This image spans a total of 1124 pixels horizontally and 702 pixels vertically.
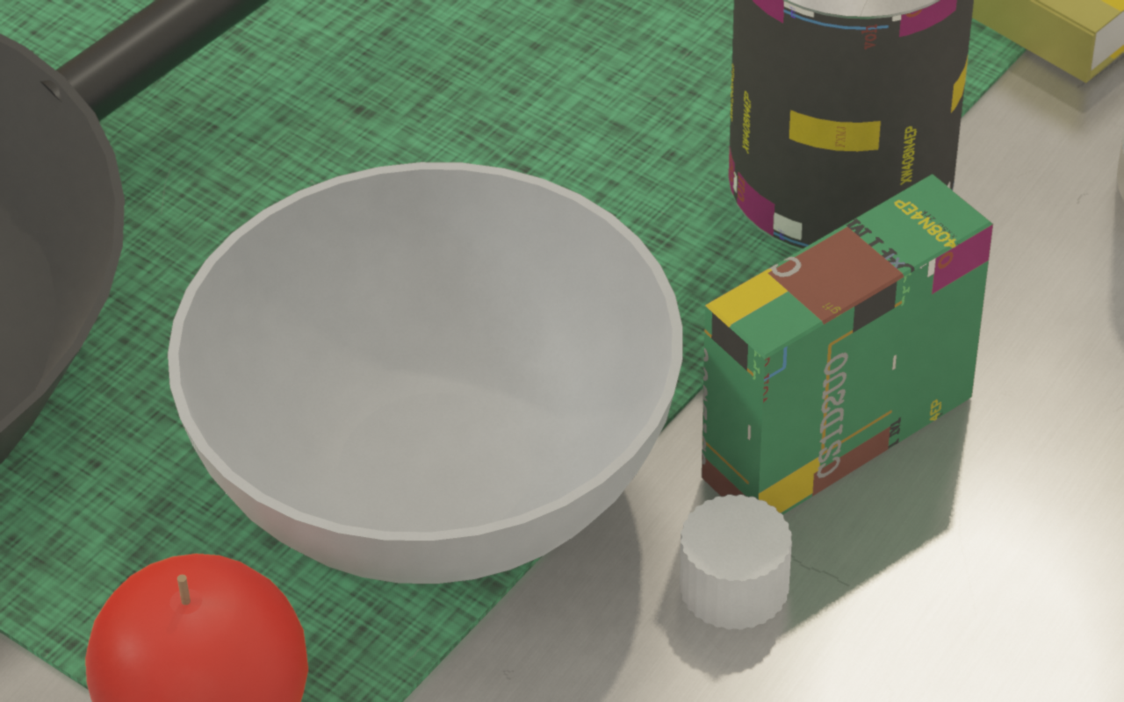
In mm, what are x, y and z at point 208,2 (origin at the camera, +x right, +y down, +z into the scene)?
(-116, -114, 984)

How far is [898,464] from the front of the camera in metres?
0.915

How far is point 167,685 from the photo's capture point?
802 millimetres

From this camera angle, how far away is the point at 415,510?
899 millimetres

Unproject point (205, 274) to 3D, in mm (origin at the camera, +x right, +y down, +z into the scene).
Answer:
(-105, -23, 889)

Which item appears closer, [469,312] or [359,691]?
[359,691]

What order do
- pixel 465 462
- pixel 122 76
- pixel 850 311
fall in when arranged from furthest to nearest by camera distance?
pixel 122 76, pixel 465 462, pixel 850 311

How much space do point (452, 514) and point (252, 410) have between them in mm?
68

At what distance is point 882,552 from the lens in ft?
2.928

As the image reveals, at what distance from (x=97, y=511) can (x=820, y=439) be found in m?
0.218

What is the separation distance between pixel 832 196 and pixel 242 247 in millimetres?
187

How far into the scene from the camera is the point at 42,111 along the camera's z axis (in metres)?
0.976

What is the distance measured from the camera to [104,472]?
91.6 centimetres

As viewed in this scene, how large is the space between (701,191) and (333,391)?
149mm

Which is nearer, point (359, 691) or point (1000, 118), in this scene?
point (359, 691)

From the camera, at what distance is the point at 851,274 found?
0.862m

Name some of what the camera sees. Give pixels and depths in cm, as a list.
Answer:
- bowl (427, 368): 93.5 cm
- box (844, 347): 86.5 cm

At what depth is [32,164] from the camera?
0.981 metres
